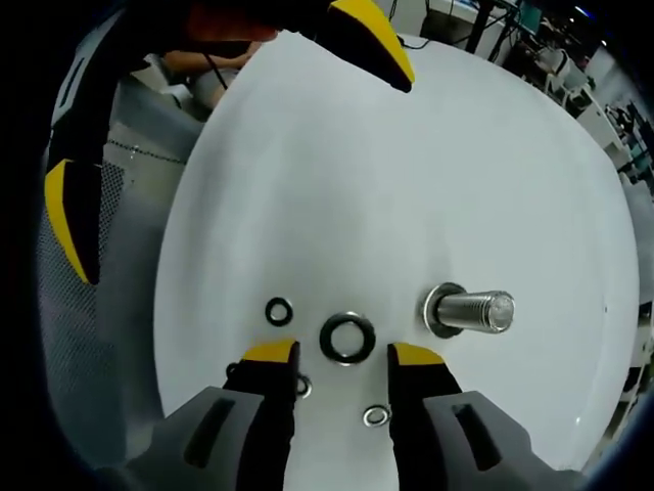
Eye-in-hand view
Q: How far off is the large washer @ column 347, row 339 from the large upright bolt @ column 469, row 310?
A: 7.7cm
B: 25.2cm
C: 45.8cm
D: 13.9cm
A: A
Q: Find the depth of the large upright bolt @ column 469, row 310.
A: 76.8cm
B: 8.4cm
C: 36.7cm
D: 17.5cm
A: B
Q: need distance pixel column 369, row 168 to the table @ column 409, row 153
A: 6.9cm
B: 3.9cm
A: B
